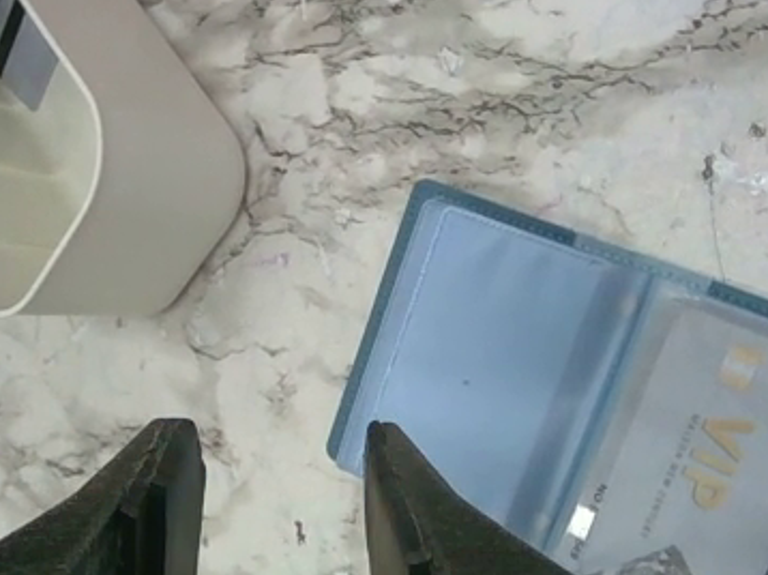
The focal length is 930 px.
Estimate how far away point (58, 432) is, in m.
0.46
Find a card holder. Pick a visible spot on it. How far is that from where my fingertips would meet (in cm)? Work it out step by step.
Where the fingertips would meet: pixel (279, 437), depth ~ 14.9 cm
Card holder: pixel (524, 318), depth ~ 28.6 cm
Forward = object depth - fingertip depth = 28.6 - 14.9 = 13.7 cm
Right of the fingertips ~ 7.0 cm
Down from the fingertips ~ -1.9 cm
Straight-line distance = sqrt(forward**2 + right**2 + down**2) = sqrt(13.7**2 + 7.0**2 + (-1.9)**2) = 15.5 cm
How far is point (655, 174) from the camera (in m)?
0.28
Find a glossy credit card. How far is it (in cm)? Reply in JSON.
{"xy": [683, 522], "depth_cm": 26.0}
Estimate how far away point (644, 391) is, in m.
0.27
